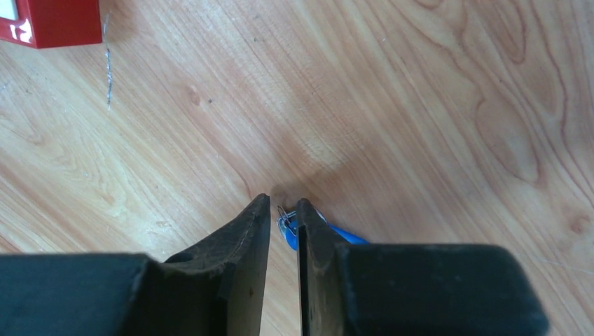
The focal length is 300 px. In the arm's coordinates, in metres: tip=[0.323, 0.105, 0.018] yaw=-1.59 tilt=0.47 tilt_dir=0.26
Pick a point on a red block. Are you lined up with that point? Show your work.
Red block: pixel (56, 22)
Going straight down, the gripper lands at: (284, 197)
Error right in the picture ≈ -0.082 m
Error up in the picture ≈ 0.082 m
Picture right, in the arm's axes = (cos(yaw), sin(yaw)) = (cos(-1.59), sin(-1.59)) = (-0.019, -1.000)
Picture up, in the arm's axes = (-sin(yaw), cos(yaw)) = (1.000, -0.019)
Move = error right × picture right + error up × picture up = -0.082 × (-0.019, -1.000) + 0.082 × (1.000, -0.019) = (0.084, 0.080) m
Target = tip + move = (0.323, 0.105) + (0.084, 0.080) = (0.407, 0.185) m
Distance to move = √(0.084² + 0.080²) = 0.116 m
Lined up (within 0.02 m)? 0.116 ≥ 0.02, so no
